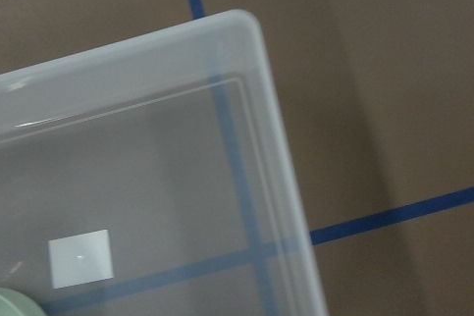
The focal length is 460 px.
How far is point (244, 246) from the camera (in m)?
0.30
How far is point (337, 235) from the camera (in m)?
0.29
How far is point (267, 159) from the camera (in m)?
0.30
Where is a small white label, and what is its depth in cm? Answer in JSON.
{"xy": [80, 260], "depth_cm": 30.6}
